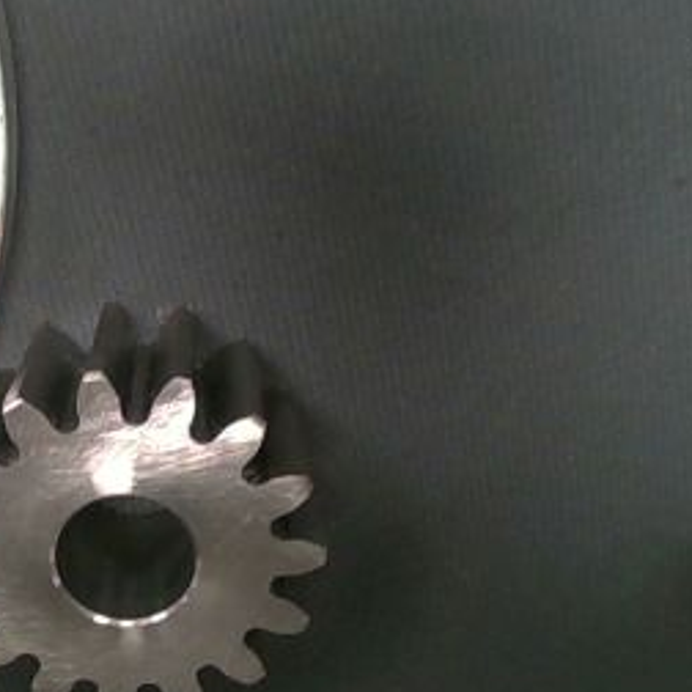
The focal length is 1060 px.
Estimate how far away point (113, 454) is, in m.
0.109
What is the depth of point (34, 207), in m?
0.122
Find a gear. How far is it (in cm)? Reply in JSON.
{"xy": [124, 487], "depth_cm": 11.0}
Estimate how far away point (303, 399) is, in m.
0.133
